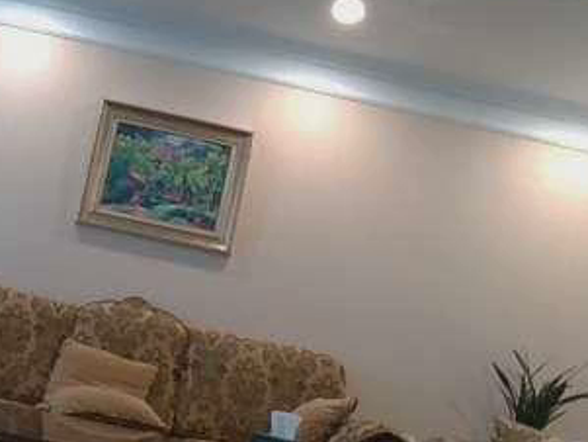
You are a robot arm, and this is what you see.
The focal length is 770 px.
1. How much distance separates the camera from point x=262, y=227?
approximately 3.97 m
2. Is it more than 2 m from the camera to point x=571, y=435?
yes
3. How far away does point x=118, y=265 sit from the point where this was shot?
approximately 3.77 m
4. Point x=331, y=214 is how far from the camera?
approximately 4.06 m
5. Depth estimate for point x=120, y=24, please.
approximately 3.99 m
